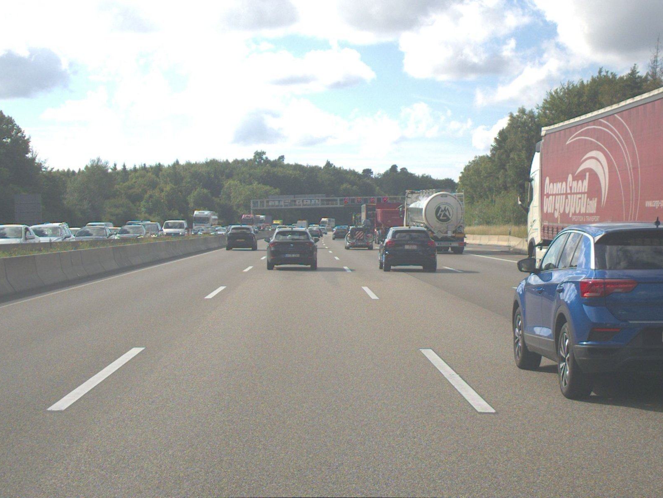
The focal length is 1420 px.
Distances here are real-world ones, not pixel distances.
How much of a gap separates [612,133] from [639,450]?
69.7 ft

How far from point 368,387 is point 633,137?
1643cm

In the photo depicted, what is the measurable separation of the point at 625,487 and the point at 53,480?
3399mm

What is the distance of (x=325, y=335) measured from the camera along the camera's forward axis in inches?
771

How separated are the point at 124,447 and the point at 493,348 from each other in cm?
858

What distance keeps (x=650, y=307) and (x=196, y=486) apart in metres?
4.02

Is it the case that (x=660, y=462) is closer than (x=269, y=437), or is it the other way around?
(x=660, y=462)

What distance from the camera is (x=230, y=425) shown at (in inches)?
428

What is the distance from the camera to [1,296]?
92.5 feet

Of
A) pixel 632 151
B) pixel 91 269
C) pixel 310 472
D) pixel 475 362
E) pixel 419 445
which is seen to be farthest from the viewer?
pixel 91 269

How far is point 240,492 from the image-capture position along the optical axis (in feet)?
26.5

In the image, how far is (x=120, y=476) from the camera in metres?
8.65

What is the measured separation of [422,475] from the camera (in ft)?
28.6

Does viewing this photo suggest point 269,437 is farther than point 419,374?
No

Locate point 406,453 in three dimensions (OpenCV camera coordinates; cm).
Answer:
(51, 137, 962)

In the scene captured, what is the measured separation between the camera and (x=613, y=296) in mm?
10971

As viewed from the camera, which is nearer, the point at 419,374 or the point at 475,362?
the point at 419,374

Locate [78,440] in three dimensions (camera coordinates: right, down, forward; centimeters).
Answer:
(-179, 134, 1005)

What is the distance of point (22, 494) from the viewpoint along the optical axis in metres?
7.97

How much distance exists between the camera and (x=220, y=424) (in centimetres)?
1084

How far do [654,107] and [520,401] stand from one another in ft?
51.1

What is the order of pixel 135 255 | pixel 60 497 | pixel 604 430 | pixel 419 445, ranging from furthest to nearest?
pixel 135 255
pixel 604 430
pixel 419 445
pixel 60 497

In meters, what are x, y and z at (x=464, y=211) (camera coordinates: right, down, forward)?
(7.33, -2.05, 78.23)
